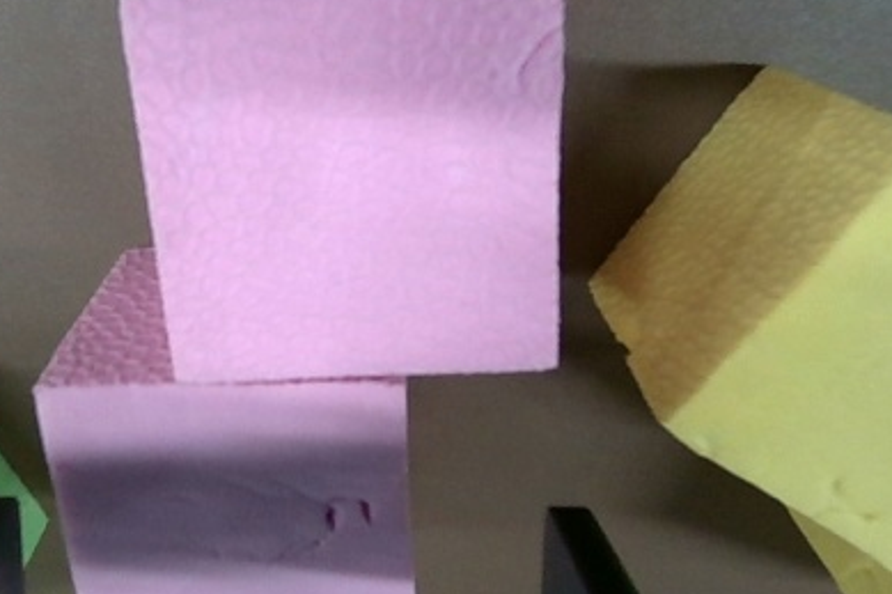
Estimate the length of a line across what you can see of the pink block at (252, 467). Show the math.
Physical size: about 6.0 cm
Edges: (50, 478), (407, 460)
Size in pixels = sqrt((407 - 50)^2 + (478 - 460)^2) = 357 px
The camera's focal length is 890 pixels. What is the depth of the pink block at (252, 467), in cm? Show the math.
Depth = focal length * physical size / size in pixels = 890 * 6.0 / 357 = 15.0 cm
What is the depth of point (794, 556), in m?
0.22
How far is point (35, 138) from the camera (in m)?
0.19
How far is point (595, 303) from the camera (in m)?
0.20
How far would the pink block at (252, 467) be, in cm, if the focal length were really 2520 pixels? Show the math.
Depth = focal length * physical size / size in pixels = 2520 * 6.0 / 357 = 42.4 cm
